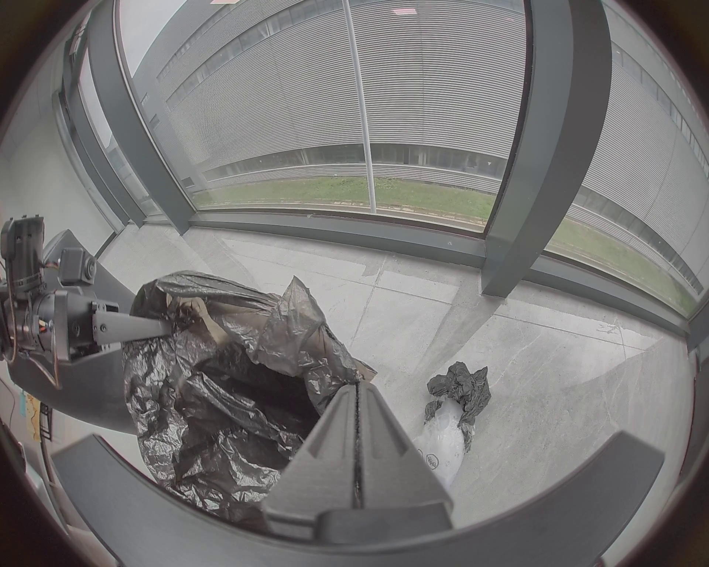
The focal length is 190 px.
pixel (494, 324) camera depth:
347 mm
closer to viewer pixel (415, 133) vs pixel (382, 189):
pixel (415, 133)
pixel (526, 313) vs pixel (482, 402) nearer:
pixel (482, 402)
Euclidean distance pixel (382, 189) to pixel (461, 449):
534 mm
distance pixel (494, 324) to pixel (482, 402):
178 mm
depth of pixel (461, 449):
196 mm
